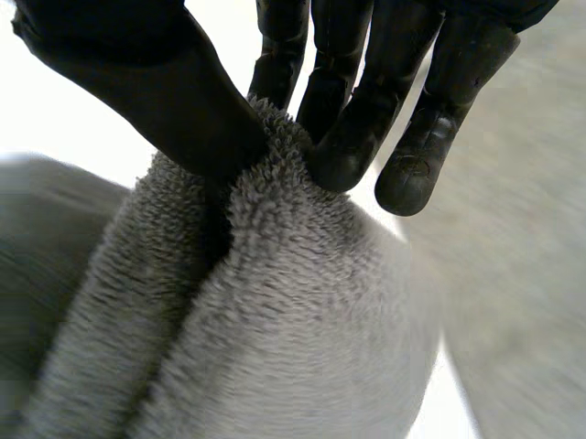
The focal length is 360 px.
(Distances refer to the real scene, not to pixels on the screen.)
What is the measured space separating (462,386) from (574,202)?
34.7cm

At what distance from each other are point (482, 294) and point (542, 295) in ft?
0.278

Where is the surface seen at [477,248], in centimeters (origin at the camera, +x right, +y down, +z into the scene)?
(33.5, 5.7, 64.1)

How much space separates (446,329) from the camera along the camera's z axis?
63.2 centimetres

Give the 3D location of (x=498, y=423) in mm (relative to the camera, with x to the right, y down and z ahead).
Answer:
(319, 318, 546)

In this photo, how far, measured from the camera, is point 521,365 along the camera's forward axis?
21.64 inches

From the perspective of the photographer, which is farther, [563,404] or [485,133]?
[485,133]

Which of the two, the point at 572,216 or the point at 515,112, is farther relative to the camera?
the point at 515,112

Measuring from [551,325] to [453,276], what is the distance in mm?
159

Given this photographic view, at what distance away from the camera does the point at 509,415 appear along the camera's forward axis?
54.0 centimetres

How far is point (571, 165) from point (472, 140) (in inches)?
6.71

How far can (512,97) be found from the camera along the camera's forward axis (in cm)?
68.1

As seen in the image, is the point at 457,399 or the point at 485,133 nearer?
the point at 457,399

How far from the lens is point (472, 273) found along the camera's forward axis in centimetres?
63.3

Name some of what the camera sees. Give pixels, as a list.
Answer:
- towel (274, 319)

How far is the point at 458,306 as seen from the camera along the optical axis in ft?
2.072

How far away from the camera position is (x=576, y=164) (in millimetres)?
583

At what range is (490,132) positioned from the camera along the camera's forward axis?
688mm
